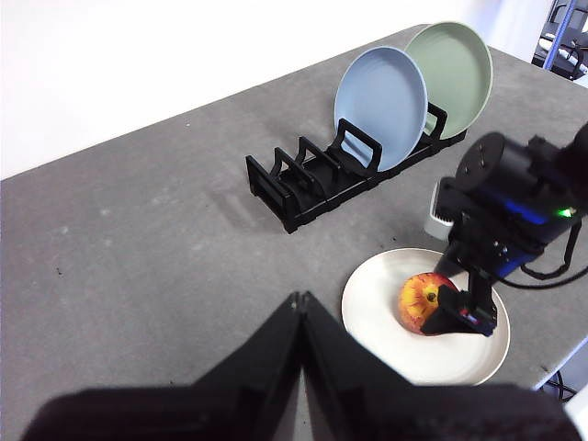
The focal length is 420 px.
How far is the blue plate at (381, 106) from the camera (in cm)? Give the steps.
Physical size ≈ 13.4 cm
Edges: (361, 128), (418, 69)
Apparent size = √((418 - 361)² + (128 - 69)²) = 82 px
Depth = focal length · physical size / apparent size = 420 · 13.4 / 82 = 68.6 cm
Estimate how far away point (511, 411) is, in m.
0.05
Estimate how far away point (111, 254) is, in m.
0.63
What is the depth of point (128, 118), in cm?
82.2
